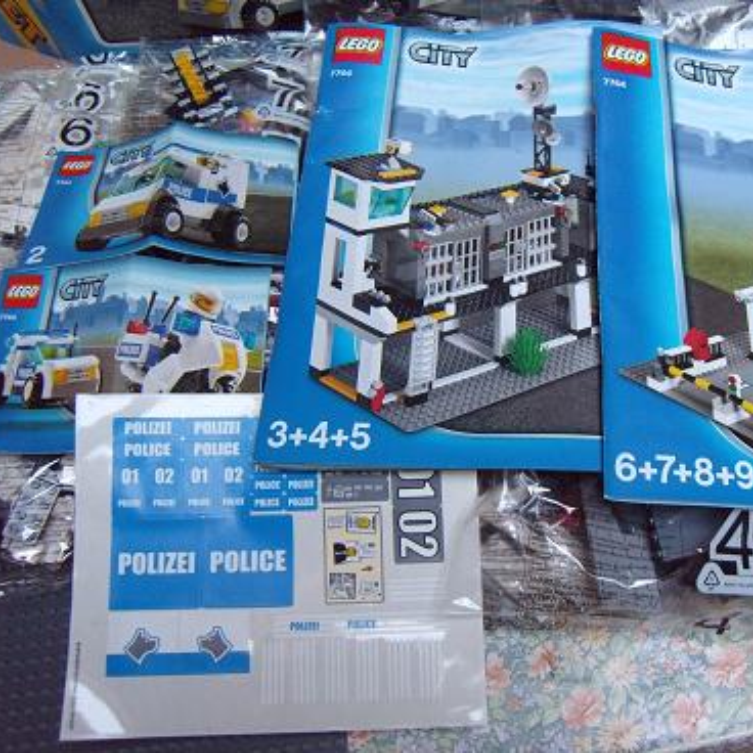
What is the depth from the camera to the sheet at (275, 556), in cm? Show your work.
Edge pixels: (73, 567), (481, 567)
Real size across the view ~ 20.8 cm
Size in the image = 481 - 73 = 408 px
Focal length ~ 810 px
Depth = focal length * real size / size in the image = 810 * 20.8 / 408 = 41.3 cm
